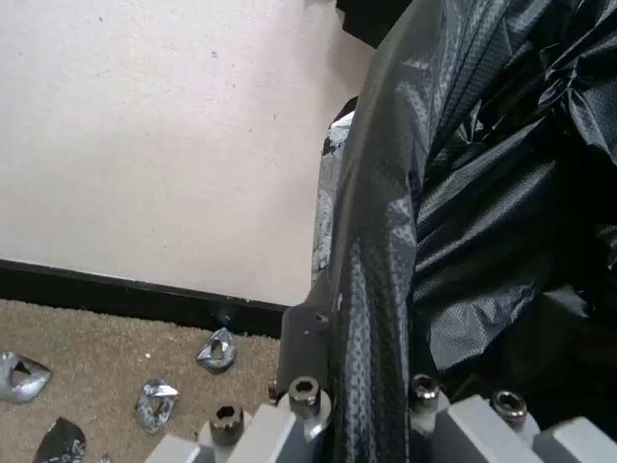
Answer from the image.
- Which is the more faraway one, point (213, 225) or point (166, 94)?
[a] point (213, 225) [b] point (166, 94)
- a
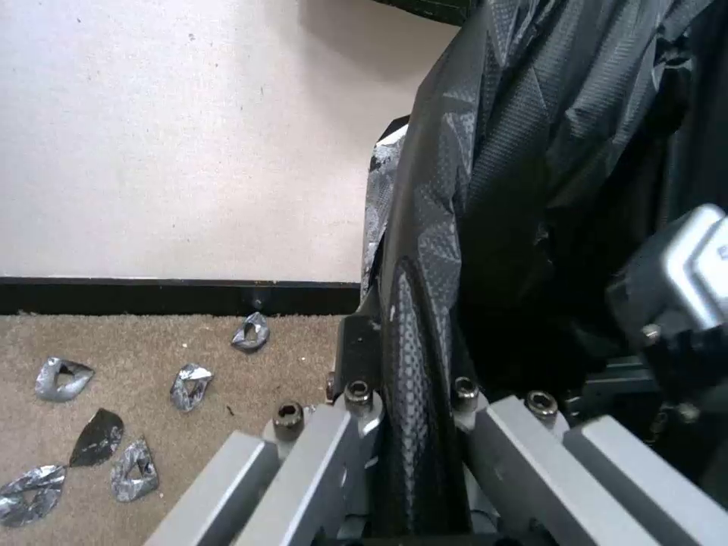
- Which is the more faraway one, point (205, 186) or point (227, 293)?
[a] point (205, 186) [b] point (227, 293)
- b
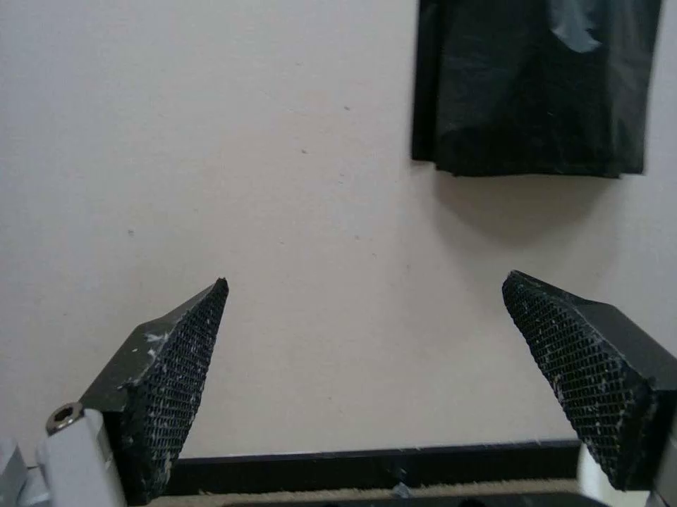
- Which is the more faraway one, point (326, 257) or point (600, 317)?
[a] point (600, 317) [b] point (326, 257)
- b
